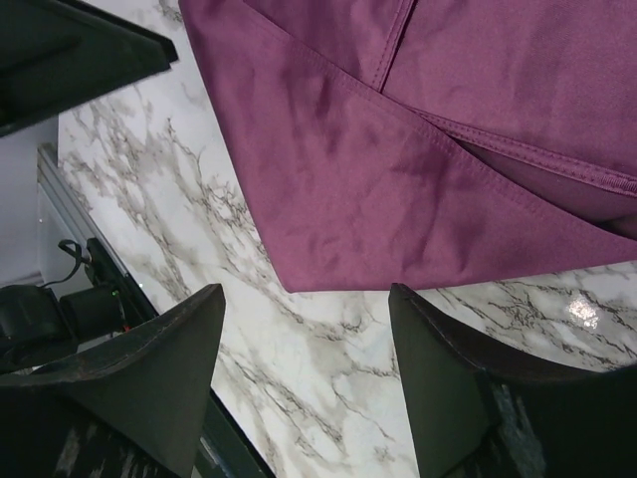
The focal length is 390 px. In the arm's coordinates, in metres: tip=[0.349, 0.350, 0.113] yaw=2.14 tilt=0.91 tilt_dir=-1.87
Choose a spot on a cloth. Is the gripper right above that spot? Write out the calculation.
Cloth: pixel (436, 143)
Going straight down, the gripper lands at: (415, 247)
Offset right in the picture ≈ 0.010 m
Offset up in the picture ≈ 0.055 m
Picture right, in the arm's axes = (cos(yaw), sin(yaw)) = (cos(2.14), sin(2.14)) = (-0.539, 0.842)
Picture up, in the arm's axes = (-sin(yaw), cos(yaw)) = (-0.842, -0.539)
Move = offset right × picture right + offset up × picture up = 0.010 × (-0.539, 0.842) + 0.055 × (-0.842, -0.539) = (-0.052, -0.021) m
Goal = tip + move = (0.349, 0.350) + (-0.052, -0.021) = (0.297, 0.329) m
Distance to move = √((-0.052)² + (-0.021)²) = 0.056 m
Lined up (within 0.02 m)? 0.056 ≥ 0.02, so no
